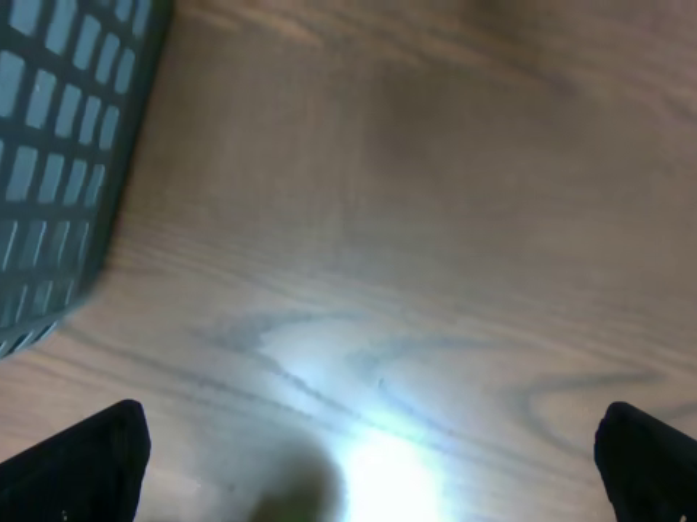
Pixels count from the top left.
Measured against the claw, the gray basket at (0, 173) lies left.
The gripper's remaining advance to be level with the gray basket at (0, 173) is 134 mm.
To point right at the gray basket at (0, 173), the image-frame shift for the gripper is up.
